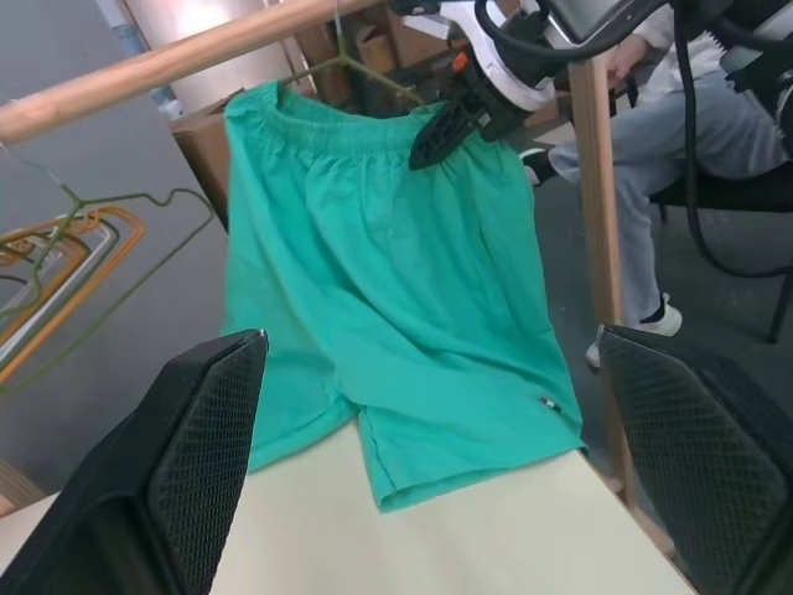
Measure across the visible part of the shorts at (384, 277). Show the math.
Actual span: about 30.8 cm
Endpoints: (355, 116), (425, 499)
Apparent span = sqrt((425 - 355)^2 + (499 - 116)^2) = 389 px
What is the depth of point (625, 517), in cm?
29.7
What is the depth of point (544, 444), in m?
0.35
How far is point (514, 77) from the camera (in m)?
0.32
